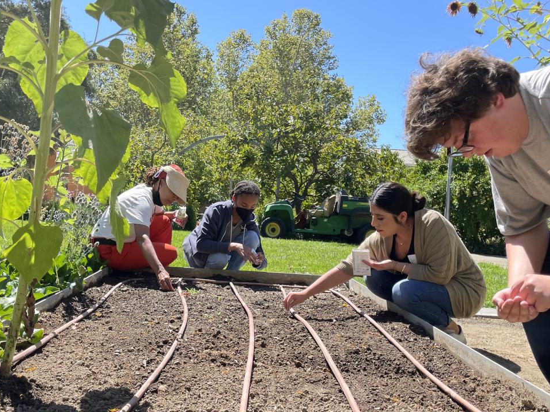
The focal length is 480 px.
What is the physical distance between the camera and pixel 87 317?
8.85 ft

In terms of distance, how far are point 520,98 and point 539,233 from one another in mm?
736

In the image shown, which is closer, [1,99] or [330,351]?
[330,351]

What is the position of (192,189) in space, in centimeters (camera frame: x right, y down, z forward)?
(-256, -53, 1477)

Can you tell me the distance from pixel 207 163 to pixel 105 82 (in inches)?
722

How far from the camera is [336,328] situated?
298 cm

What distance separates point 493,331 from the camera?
3685 mm

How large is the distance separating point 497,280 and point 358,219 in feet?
15.9

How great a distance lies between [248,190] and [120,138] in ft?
10.3

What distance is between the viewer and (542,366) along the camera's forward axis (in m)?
2.11

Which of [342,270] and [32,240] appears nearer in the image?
[32,240]

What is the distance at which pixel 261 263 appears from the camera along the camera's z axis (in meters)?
4.58

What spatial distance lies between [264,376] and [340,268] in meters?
1.23

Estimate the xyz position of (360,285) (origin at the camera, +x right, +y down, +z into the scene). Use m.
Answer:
(0.72, 0.68, 4.12)

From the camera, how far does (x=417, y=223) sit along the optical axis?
3.16m

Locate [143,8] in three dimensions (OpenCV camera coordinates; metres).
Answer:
(-0.38, -0.56, 1.35)

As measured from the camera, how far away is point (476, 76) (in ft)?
5.50

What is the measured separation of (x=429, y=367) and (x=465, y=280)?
1006 mm

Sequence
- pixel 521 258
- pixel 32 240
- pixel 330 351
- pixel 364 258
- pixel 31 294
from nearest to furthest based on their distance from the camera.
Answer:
pixel 32 240, pixel 31 294, pixel 521 258, pixel 330 351, pixel 364 258

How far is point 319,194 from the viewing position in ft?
42.6

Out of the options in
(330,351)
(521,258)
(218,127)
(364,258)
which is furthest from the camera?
(218,127)

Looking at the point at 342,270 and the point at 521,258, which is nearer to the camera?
the point at 521,258

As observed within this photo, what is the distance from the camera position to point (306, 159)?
42.6ft
